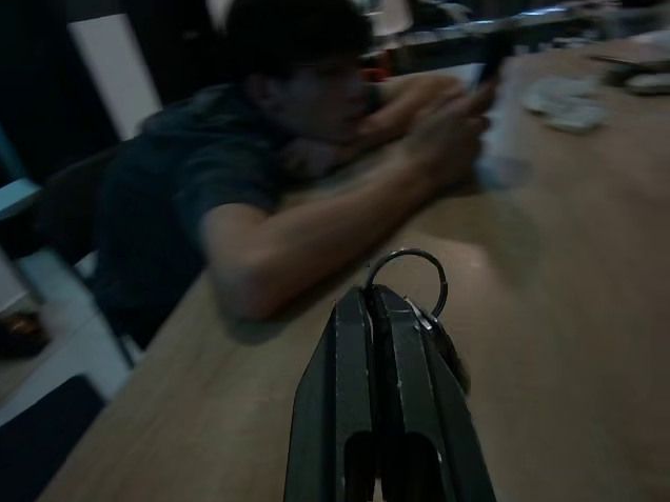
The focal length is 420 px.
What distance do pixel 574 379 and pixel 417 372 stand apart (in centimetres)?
23.8

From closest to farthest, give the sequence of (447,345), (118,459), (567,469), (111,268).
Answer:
(447,345) → (567,469) → (118,459) → (111,268)

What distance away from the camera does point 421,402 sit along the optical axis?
6.8 cm

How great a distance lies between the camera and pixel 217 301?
0.405m

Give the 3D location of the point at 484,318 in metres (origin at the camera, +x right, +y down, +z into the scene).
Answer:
(0.112, 0.051, 0.319)

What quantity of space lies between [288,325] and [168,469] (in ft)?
0.444

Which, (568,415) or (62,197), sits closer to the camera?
(568,415)

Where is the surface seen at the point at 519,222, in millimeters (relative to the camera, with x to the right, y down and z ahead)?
(182, -28, 418)

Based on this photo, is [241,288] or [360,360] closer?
[360,360]

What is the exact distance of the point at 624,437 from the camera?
0.737 ft

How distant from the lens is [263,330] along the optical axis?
35.8 cm

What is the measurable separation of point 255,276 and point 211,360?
0.076 meters

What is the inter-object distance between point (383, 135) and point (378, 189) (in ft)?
0.799

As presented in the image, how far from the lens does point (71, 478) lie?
0.273 m

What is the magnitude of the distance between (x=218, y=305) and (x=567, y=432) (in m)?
0.295

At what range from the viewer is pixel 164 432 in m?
0.290

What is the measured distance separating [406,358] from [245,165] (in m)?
0.474

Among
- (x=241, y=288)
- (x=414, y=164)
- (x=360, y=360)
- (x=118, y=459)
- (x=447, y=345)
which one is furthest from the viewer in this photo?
(x=414, y=164)

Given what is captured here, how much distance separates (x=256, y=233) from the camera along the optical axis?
37.5cm

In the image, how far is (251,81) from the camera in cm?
58.2

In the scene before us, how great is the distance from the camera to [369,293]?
4.12 inches

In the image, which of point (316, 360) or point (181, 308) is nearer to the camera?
point (316, 360)

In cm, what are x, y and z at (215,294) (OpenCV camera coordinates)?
(-11.8, 4.2, 41.6)
